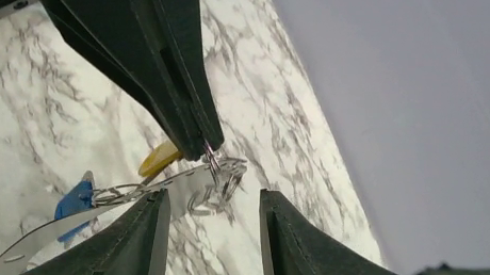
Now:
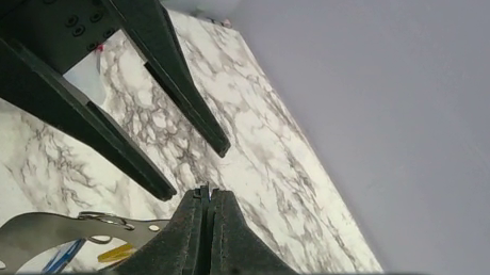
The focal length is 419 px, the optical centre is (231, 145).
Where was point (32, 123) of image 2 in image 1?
[16, 21]
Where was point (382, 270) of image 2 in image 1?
[366, 217]
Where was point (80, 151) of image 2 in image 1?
[68, 60]
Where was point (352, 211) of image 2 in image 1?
[343, 156]
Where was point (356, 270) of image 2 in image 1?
[342, 215]
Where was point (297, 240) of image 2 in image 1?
[288, 179]
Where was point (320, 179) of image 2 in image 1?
[316, 119]
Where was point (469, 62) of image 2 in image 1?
out of view
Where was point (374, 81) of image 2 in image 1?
[389, 22]
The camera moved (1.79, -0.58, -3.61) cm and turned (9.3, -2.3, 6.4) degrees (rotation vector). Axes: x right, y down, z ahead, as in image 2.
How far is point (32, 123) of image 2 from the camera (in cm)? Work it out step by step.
Match in image 1: (16, 21)
Lens distortion: small
Without the rotation = (16, 21) rotated by (-9.3, 2.3, -6.4) degrees = (35, 116)
Disparity in y = 116 − 123 = -7 px, too small to triangulate
Estimated depth ≈ 45.7 cm
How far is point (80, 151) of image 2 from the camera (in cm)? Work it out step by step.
Match in image 1: (68, 60)
Lens distortion: small
Without the rotation = (68, 60) rotated by (-9.3, 2.3, -6.4) degrees = (85, 147)
Disparity in x = 85 − 80 = 5 px, too small to triangulate
Estimated depth ≈ 47.4 cm
